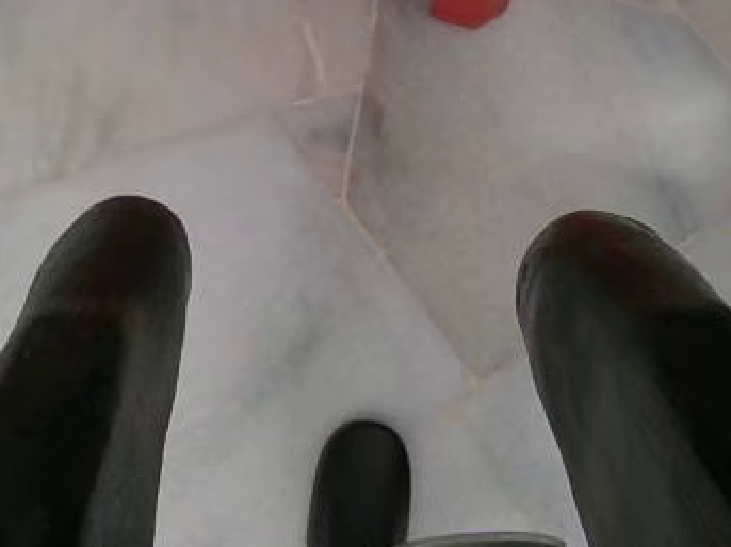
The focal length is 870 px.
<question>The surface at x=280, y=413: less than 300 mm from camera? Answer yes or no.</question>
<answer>no</answer>
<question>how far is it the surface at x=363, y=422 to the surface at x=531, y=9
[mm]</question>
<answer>347 mm</answer>
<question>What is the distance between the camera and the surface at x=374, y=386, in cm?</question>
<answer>64.7 cm</answer>
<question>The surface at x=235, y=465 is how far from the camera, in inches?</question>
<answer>25.0 in</answer>
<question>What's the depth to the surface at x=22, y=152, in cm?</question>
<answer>63.9 cm</answer>
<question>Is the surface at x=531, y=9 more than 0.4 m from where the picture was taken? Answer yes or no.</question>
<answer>yes</answer>
